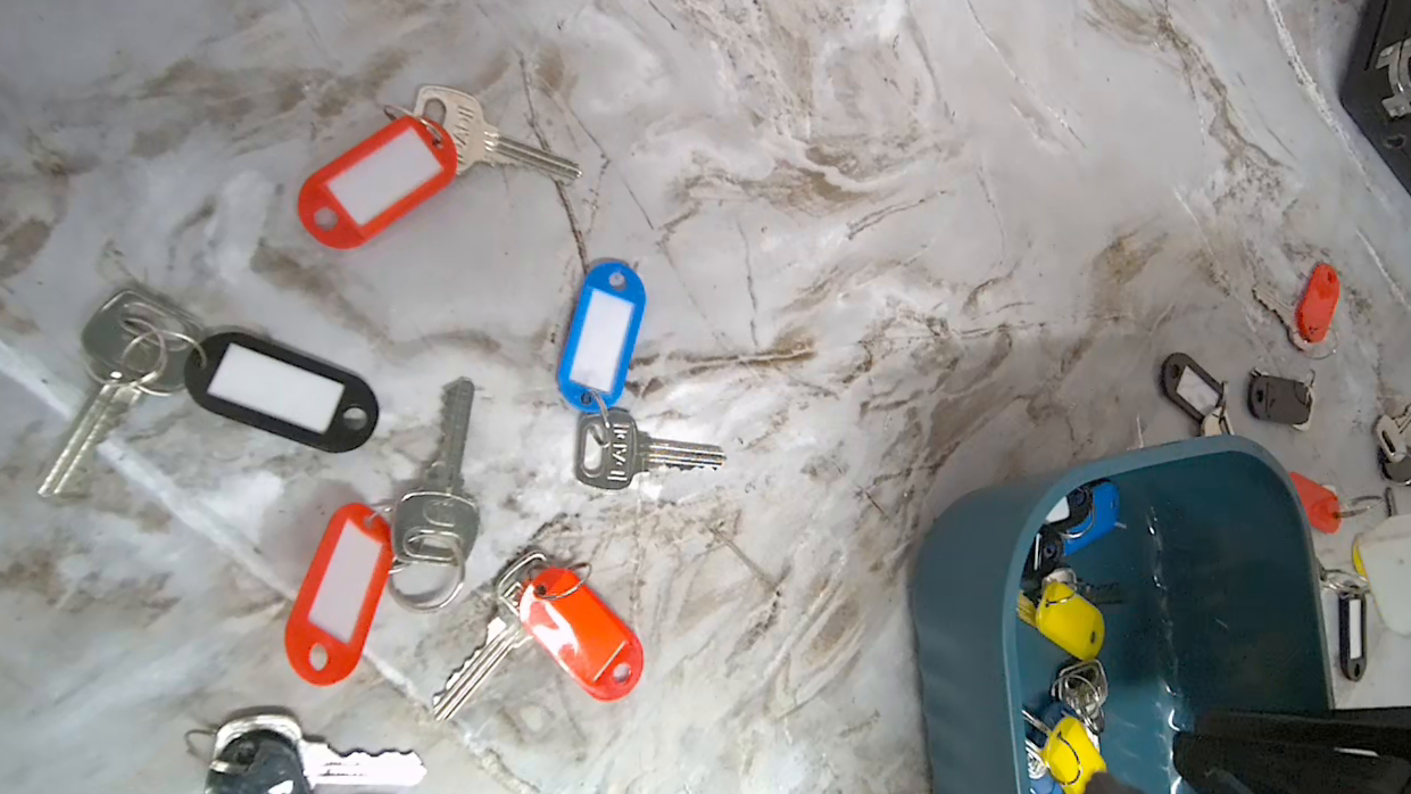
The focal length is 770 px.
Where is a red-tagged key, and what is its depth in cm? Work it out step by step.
Location: (396, 172)
Endpoints: (307, 229), (448, 135)
Apparent size = √((448 − 307)² + (229 − 135)²) = 169 px
Actual size ≈ 4.8 cm
Depth = focal length × actual size / apparent size = 770 × 4.8 / 169 = 21.9 cm
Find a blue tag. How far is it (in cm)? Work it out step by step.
Location: (608, 304)
Endpoints: (583, 410), (622, 261)
Apparent size = √((622 − 583)² + (410 − 261)²) = 154 px
Actual size ≈ 4.8 cm
Depth = focal length × actual size / apparent size = 770 × 4.8 / 154 = 24.0 cm
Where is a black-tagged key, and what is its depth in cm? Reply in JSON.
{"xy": [267, 385], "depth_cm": 21.1}
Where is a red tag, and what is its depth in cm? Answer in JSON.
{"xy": [1320, 299], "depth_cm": 42.5}
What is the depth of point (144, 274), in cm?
20.5
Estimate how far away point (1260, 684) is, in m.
0.320
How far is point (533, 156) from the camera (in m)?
0.250
